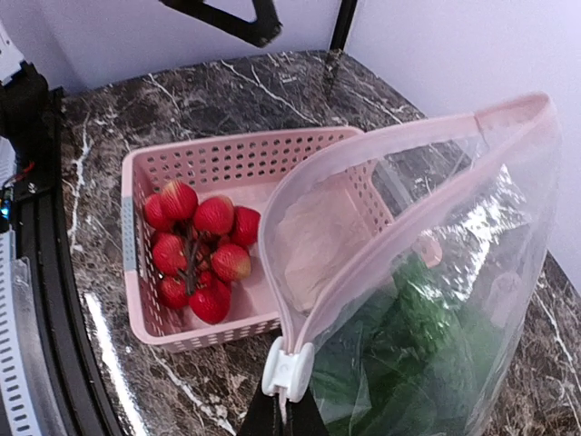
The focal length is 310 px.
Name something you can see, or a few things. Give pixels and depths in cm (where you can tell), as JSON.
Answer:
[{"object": "white slider", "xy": [289, 368], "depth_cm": 7.6}, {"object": "zipper", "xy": [363, 283]}, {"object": "food", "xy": [408, 381]}, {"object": "zip-top bag", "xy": [508, 236]}]

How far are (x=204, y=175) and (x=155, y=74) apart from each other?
0.35 meters

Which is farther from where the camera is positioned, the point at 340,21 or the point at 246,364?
the point at 340,21

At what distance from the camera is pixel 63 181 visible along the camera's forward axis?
1.203 feet

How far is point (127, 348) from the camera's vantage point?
264 mm

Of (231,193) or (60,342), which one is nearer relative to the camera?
(60,342)

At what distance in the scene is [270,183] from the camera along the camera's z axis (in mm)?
413

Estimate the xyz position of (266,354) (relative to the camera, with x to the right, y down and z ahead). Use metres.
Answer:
(-0.015, 0.133, 0.286)

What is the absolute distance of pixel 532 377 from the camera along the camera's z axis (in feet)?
0.97

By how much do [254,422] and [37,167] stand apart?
47.9cm

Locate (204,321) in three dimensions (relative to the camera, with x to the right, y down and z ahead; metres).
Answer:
(-0.065, 0.086, 0.248)

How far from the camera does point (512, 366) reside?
30.3 centimetres

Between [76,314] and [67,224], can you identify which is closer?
[76,314]

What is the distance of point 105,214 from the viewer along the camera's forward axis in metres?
0.35

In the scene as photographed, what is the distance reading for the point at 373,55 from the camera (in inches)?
28.01

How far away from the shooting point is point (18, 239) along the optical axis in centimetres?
30.1

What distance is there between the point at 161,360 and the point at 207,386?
0.169ft

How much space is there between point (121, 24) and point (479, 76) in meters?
0.72
